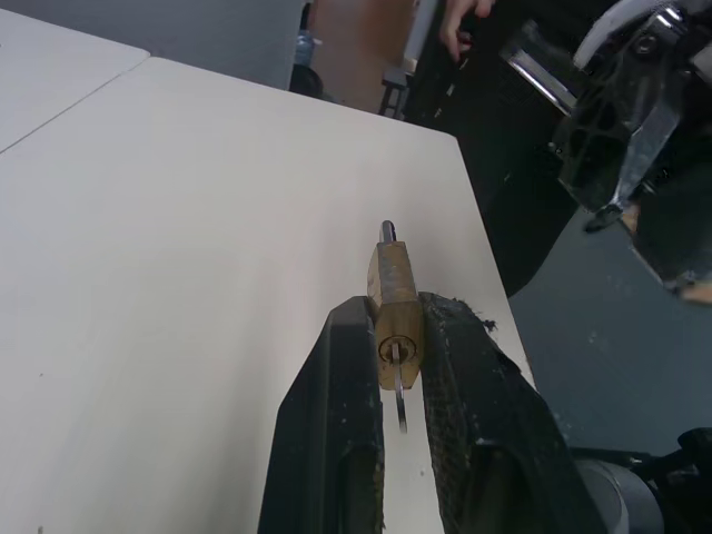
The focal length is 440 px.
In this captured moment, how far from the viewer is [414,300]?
0.09m

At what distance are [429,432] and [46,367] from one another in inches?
7.92

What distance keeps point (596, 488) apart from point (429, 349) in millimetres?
355

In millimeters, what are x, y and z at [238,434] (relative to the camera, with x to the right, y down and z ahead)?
(-54, 76, 203)

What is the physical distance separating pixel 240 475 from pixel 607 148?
18.4 centimetres

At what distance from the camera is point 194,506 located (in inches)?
6.98

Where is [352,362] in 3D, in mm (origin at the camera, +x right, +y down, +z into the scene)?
(0, 15, 71)

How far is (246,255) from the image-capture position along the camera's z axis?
293mm

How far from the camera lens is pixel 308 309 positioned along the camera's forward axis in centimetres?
27.0

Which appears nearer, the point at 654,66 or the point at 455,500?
the point at 455,500

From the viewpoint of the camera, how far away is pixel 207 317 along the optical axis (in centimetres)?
24.7

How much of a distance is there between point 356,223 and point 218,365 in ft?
0.56

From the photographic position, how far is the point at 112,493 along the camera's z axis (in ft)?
0.57

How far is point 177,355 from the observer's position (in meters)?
0.23

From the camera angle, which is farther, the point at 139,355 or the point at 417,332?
the point at 139,355

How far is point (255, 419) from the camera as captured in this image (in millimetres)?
210

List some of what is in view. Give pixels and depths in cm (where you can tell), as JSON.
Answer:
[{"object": "padlock", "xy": [392, 292], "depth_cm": 9.1}, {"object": "thin silvery key", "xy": [398, 403]}]

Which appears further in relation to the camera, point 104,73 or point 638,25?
point 104,73
